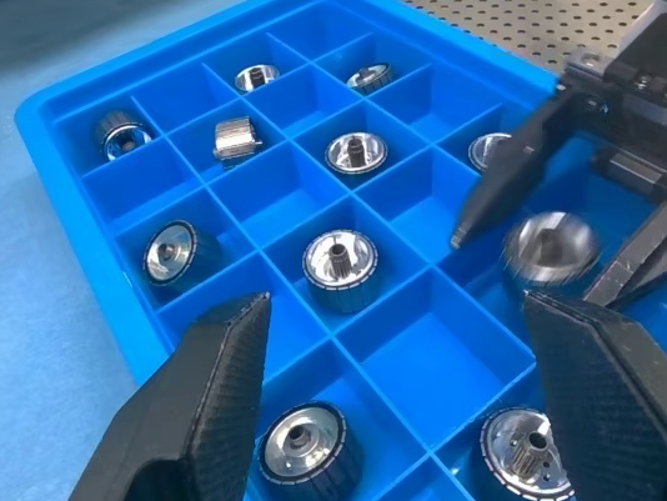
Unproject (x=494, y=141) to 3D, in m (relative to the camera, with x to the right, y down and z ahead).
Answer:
(0.085, -0.058, 0.258)

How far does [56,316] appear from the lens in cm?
26.0

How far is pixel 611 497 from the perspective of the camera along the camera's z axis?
0.069 meters

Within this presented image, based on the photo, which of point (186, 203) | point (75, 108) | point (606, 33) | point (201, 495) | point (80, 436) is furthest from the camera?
point (606, 33)

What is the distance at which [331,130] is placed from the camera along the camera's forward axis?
0.277m

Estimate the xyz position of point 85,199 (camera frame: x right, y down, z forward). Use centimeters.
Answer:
(-11.8, -2.4, 23.4)

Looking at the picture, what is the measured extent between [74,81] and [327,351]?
238 millimetres

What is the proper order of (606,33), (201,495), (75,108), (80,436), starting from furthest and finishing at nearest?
(606,33), (75,108), (80,436), (201,495)

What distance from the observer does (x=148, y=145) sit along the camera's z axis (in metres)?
0.280

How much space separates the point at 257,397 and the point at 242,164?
18.8 cm

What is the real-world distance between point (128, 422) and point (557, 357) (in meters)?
0.071

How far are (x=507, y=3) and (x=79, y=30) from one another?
1.313 feet

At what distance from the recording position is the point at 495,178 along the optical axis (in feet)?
0.625

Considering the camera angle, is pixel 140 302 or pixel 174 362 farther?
pixel 140 302

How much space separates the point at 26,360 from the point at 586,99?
0.930 ft

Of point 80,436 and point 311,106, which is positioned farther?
point 311,106

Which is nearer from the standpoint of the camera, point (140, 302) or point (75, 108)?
point (140, 302)

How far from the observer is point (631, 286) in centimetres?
15.4

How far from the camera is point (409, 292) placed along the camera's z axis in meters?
0.203

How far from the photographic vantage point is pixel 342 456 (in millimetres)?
166

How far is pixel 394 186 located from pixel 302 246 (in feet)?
0.186

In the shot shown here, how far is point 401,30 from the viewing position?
30.3 cm

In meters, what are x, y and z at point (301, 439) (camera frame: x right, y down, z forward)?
(-0.011, 0.067, 0.172)
